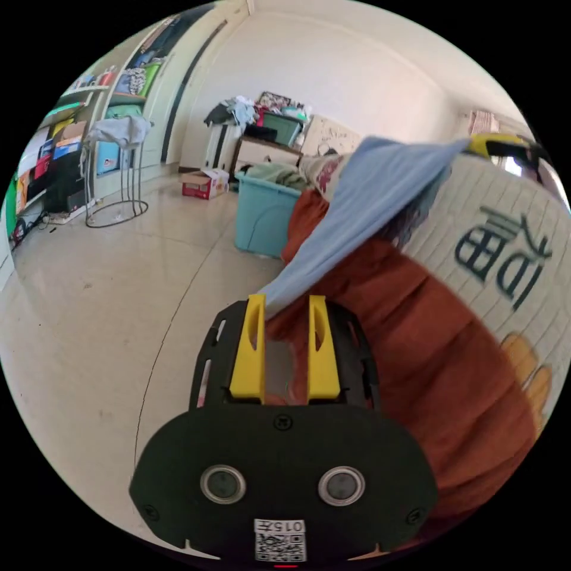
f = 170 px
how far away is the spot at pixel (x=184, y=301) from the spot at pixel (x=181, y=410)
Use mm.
Around 303 millimeters.

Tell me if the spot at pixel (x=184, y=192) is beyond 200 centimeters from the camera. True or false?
false

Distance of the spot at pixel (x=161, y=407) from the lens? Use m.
Roughly 0.232 meters.

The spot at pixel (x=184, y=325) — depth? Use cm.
The camera is 39.1 centimeters from the spot at pixel (x=184, y=325).

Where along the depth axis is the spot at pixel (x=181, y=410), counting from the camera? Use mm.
246 millimeters, roughly.

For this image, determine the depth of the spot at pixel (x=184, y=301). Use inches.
Looks like 17.4 inches.

